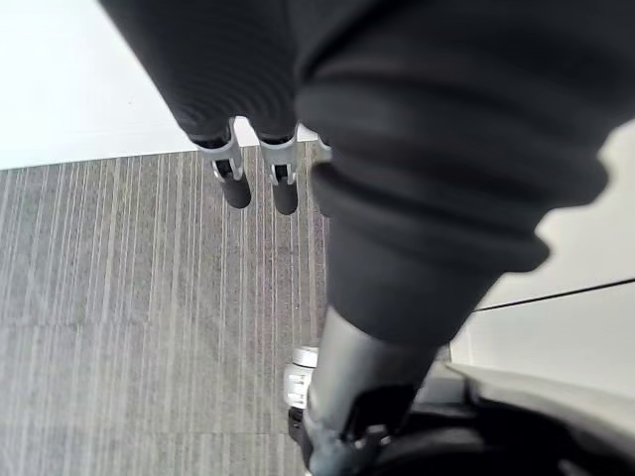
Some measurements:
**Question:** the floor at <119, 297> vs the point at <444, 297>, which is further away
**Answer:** The floor at <119, 297>

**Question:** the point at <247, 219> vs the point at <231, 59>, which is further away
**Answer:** The point at <247, 219>

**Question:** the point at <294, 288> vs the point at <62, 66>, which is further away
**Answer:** The point at <294, 288>

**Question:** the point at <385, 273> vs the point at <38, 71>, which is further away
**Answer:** The point at <38, 71>

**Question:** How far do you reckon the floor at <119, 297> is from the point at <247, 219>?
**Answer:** 34.5cm

